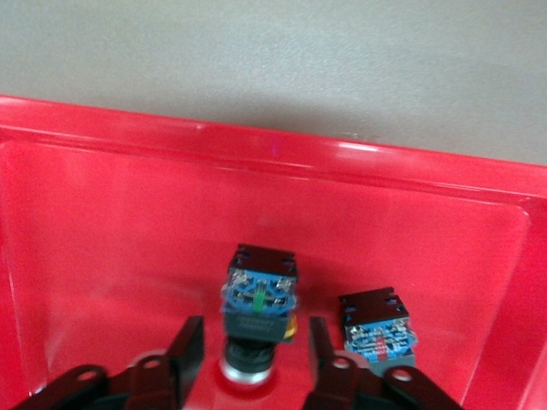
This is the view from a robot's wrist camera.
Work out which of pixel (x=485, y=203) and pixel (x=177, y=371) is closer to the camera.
pixel (x=177, y=371)
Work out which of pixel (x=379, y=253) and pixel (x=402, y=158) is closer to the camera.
pixel (x=402, y=158)
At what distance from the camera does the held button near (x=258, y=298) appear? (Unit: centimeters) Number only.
16.8
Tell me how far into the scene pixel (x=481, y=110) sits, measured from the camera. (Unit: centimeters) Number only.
16.5
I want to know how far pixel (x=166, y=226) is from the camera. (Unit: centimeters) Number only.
18.9
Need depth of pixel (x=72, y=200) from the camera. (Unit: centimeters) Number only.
18.6
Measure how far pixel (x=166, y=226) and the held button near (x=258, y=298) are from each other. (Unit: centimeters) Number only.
6.8
